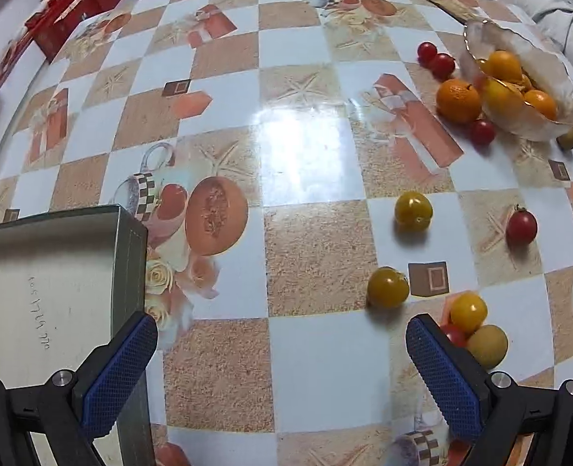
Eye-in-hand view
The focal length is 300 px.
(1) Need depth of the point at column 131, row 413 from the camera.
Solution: 123 mm
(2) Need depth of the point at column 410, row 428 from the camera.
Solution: 131 mm
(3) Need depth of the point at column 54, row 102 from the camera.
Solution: 246 mm
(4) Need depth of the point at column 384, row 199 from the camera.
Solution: 179 mm
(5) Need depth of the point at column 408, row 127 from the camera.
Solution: 197 mm
